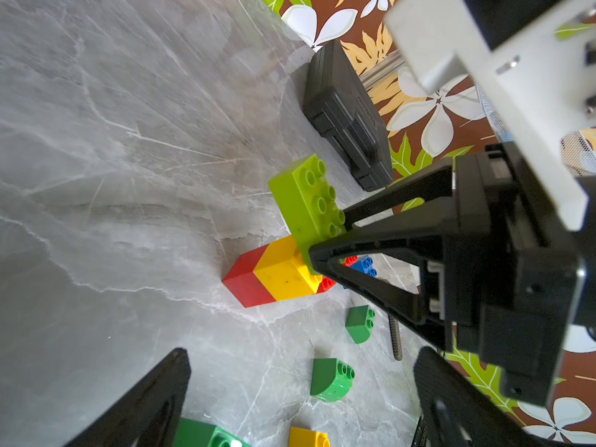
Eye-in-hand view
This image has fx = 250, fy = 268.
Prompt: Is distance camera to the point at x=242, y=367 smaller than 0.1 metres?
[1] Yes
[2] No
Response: [2] No

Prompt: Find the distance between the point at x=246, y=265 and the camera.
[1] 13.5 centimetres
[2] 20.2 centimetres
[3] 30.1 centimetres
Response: [2] 20.2 centimetres

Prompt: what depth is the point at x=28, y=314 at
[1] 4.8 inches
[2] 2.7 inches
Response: [1] 4.8 inches

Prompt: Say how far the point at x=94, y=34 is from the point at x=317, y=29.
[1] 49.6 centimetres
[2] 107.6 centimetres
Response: [1] 49.6 centimetres

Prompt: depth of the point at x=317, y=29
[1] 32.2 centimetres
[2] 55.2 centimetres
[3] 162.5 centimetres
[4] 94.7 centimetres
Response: [2] 55.2 centimetres

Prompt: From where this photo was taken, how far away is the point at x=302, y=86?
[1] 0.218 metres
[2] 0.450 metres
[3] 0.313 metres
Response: [2] 0.450 metres

